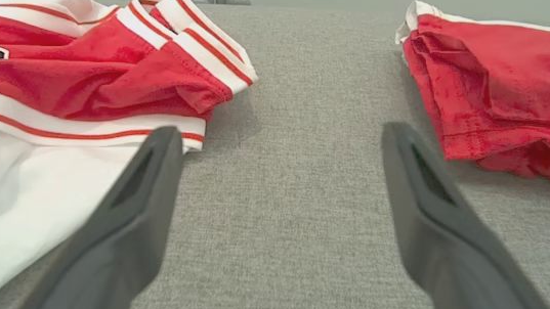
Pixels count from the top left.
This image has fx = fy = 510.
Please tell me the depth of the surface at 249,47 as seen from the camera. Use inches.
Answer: 14.5 in
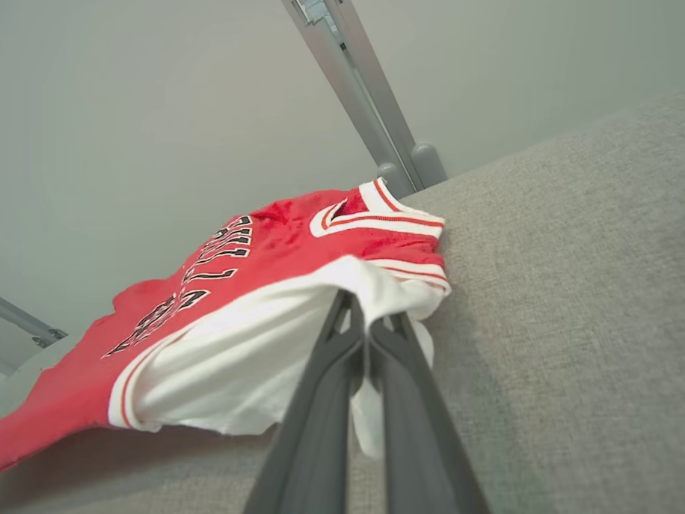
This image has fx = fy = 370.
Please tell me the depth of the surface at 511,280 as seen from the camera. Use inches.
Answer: 7.2 in
